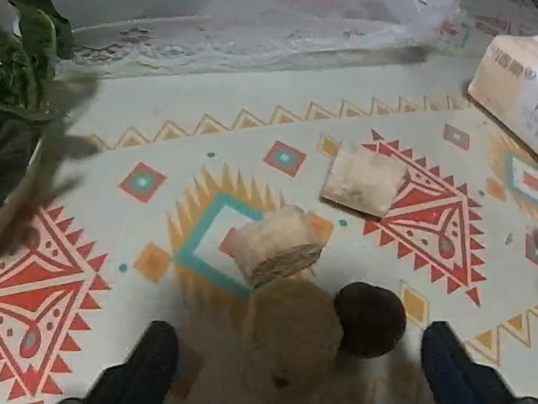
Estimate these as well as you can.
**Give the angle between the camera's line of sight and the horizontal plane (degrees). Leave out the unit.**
51

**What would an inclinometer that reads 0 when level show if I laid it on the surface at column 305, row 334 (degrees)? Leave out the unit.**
6

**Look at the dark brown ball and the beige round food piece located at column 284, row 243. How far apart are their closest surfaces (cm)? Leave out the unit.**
1.5

